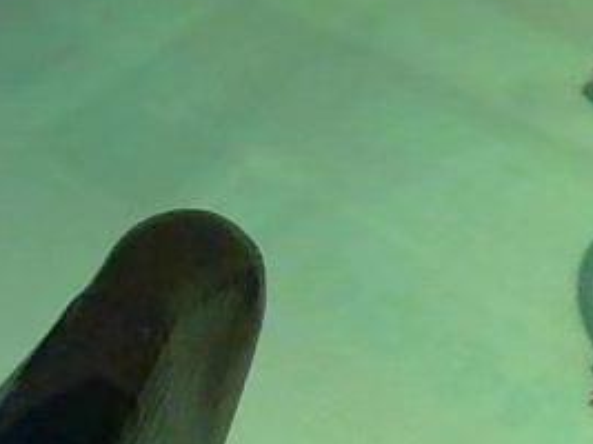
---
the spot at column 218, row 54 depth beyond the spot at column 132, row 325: 31.2 centimeters.
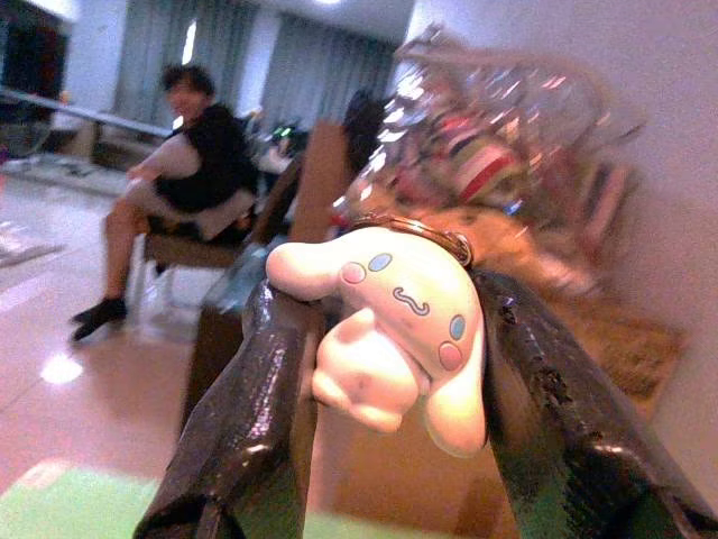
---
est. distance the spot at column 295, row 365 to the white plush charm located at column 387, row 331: 1.8 centimeters.
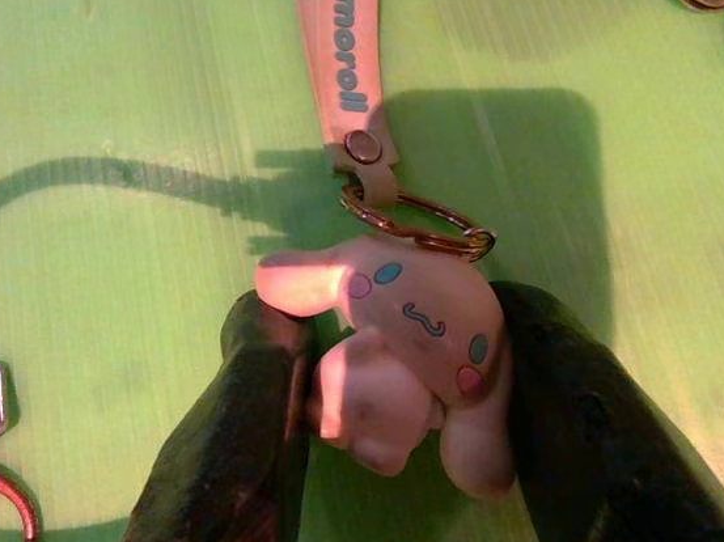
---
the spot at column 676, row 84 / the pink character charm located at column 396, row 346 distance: 8.8 centimeters.
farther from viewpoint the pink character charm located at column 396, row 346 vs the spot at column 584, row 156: The spot at column 584, row 156.
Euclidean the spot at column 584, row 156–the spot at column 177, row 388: 9.6 centimeters.
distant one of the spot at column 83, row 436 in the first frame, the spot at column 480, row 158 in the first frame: The spot at column 480, row 158 in the first frame.
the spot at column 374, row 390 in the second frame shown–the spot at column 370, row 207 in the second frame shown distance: 56.8 centimeters.
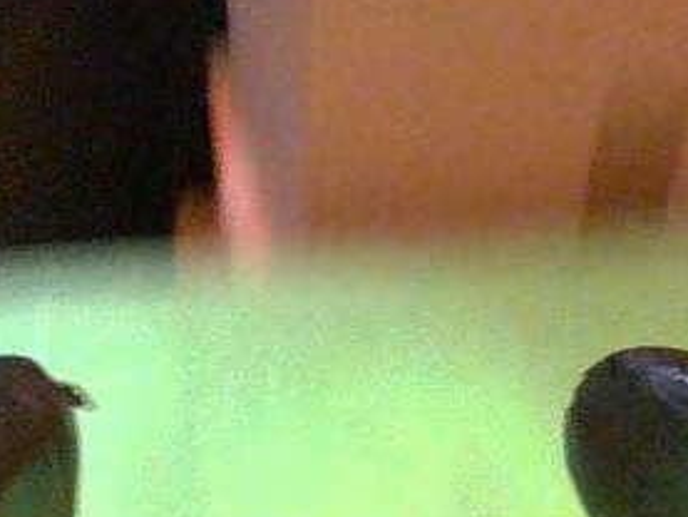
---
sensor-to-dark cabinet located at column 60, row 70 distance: 81.6 centimeters.
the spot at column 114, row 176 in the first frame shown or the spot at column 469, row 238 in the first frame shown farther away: The spot at column 114, row 176 in the first frame shown.
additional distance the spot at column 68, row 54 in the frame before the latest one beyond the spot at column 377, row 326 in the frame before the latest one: 4.0 centimeters.
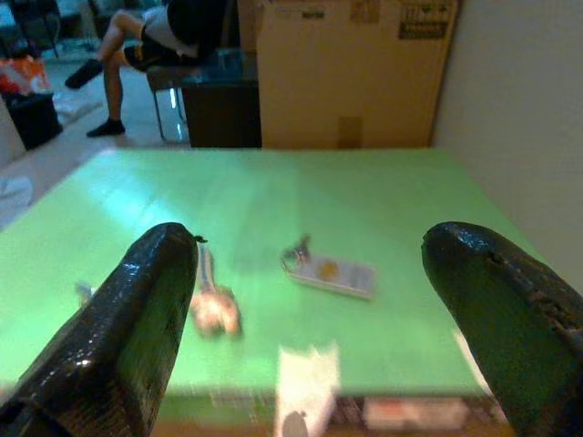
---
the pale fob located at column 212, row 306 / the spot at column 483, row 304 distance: 26.8 centimeters.
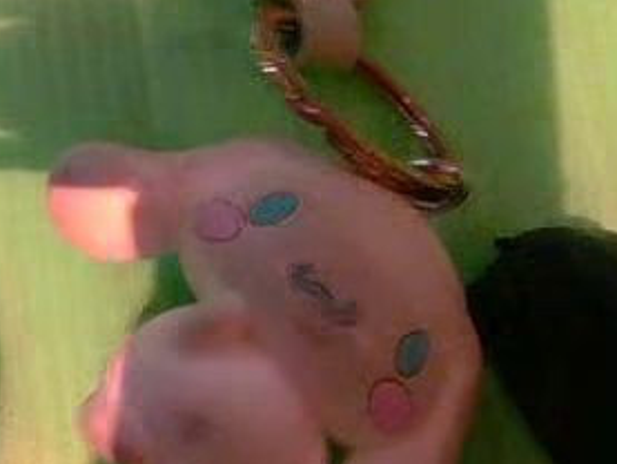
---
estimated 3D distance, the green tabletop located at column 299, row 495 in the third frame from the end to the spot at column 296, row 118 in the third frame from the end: 18.6 centimeters.
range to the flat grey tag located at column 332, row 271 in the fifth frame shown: 37.2 centimeters.
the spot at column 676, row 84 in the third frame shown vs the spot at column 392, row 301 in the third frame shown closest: The spot at column 392, row 301 in the third frame shown.
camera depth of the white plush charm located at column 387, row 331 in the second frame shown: 8.0 centimeters.
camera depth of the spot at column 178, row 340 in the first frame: 8.0 centimeters.
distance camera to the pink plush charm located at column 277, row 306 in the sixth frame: 8.6 centimeters.
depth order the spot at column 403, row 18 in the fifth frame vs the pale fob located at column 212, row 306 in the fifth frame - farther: The spot at column 403, row 18 in the fifth frame.
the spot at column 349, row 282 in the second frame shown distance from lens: 8.3 centimeters.
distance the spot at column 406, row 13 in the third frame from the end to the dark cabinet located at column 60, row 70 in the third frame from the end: 47.4 centimeters.
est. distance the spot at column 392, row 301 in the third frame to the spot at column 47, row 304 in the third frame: 7.5 centimeters.
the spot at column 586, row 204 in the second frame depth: 59.0 centimeters.
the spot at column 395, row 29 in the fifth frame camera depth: 58.4 centimeters.
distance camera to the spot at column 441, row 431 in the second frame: 7.7 centimeters.
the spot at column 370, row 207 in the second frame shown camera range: 63.5 centimeters.
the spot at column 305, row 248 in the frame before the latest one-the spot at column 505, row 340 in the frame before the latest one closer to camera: The spot at column 505, row 340 in the frame before the latest one.
